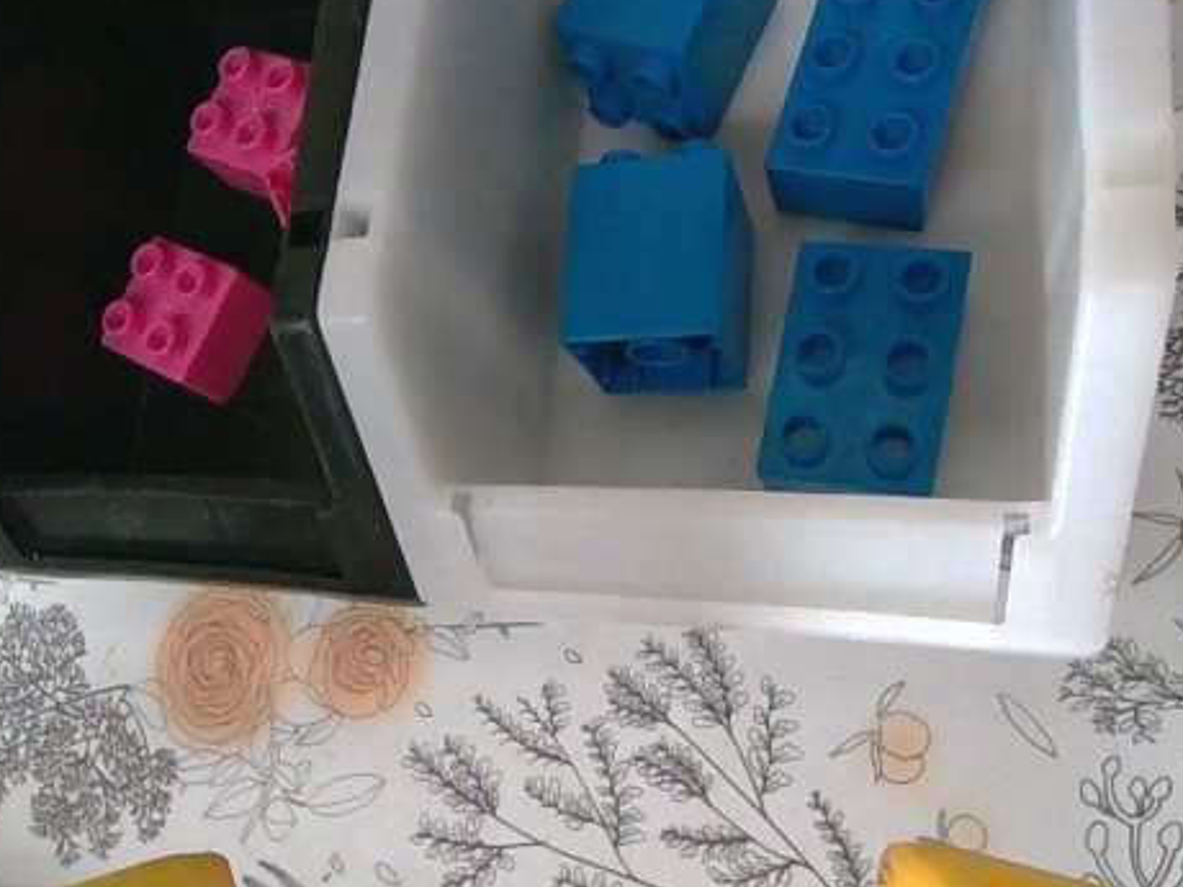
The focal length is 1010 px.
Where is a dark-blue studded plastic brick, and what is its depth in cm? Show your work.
Pixel: (878, 312)
Endpoints: (780, 354), (952, 385)
Span in the image = √((952 − 780)² + (385 − 354)²) = 175 px
True span ≈ 3.1 cm
Distance = focal length × true span ÷ span in the image = 1010 × 3.1 ÷ 175 = 17.9 cm
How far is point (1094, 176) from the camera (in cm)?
12.4
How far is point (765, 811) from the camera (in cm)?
19.7
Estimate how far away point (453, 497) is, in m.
0.18
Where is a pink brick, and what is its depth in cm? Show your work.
Pixel: (191, 320)
Endpoints: (126, 287), (255, 351)
Span in the image = √((255 − 126)² + (351 − 287)²) = 144 px
True span ≈ 3.7 cm
Distance = focal length × true span ÷ span in the image = 1010 × 3.7 ÷ 144 = 26.0 cm
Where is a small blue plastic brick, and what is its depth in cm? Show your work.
Pixel: (883, 68)
Endpoints: (808, 32), (964, 77)
Span in the image = √((964 − 808)² + (77 − 32)²) = 162 px
True span ≈ 3.3 cm
Distance = focal length × true span ÷ span in the image = 1010 × 3.3 ÷ 162 = 20.6 cm
